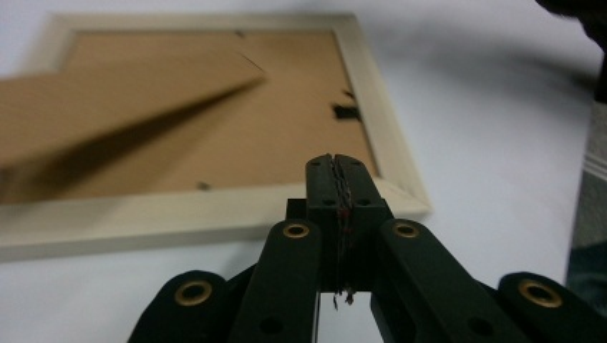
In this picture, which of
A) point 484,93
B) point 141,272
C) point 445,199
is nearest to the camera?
point 141,272

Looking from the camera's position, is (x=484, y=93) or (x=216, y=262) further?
(x=484, y=93)

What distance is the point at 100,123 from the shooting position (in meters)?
0.16

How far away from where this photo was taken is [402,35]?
30.3 centimetres

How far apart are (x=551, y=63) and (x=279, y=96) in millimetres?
270

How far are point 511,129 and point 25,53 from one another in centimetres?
39.3

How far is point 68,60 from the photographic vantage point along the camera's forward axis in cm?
22.9

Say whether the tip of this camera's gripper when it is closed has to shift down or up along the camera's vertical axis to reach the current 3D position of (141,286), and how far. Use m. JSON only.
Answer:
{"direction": "down", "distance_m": 0.052}

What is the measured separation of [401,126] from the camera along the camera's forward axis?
0.23 meters

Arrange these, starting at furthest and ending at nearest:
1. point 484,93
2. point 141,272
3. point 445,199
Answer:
1. point 484,93
2. point 445,199
3. point 141,272

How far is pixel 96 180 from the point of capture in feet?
0.60

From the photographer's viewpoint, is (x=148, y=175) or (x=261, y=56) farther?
(x=261, y=56)

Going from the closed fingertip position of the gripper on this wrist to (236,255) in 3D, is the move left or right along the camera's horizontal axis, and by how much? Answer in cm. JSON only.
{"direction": "left", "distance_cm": 4.6}

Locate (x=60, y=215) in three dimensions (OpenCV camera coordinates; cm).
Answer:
(-13.4, 2.4, 17.0)

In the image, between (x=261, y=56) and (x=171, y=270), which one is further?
(x=261, y=56)

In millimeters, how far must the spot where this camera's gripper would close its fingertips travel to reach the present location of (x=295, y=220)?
37

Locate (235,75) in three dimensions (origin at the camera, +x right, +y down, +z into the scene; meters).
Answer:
(-0.050, -0.073, 0.233)

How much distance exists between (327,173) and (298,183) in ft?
0.32

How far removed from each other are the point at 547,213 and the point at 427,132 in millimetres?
92

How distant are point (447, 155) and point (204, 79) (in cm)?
18.1

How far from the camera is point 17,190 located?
0.18 metres

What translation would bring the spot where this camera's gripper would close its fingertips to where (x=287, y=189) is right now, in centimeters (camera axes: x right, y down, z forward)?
(-2.0, 0.5, 7.9)

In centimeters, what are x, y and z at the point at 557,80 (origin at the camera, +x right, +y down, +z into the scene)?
(23.5, -8.3, 28.2)

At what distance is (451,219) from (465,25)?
239 millimetres

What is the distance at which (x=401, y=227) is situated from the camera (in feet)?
0.25

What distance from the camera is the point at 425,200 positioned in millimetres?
195

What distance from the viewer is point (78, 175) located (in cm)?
18.5
